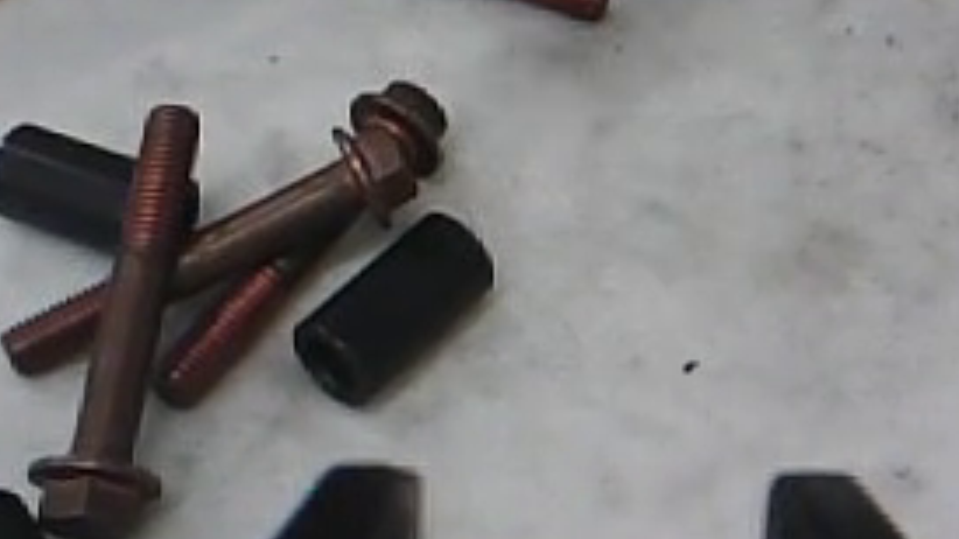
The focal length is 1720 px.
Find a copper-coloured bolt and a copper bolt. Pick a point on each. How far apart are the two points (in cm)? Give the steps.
Copper-coloured bolt: pixel (215, 344), depth ≈ 28.9 cm
Copper bolt: pixel (386, 155), depth ≈ 29.6 cm
Gap in the image plane ≈ 4.2 cm
Depth gap = 29.6 − 28.9 = 0.7 cm
Straight-line distance = √(gap in the image plane² + depth gap²) = √(4.2² + 0.7²) = 4.3 cm
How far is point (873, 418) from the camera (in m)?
0.296
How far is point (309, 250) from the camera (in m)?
0.302
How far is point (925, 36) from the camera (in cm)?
36.5
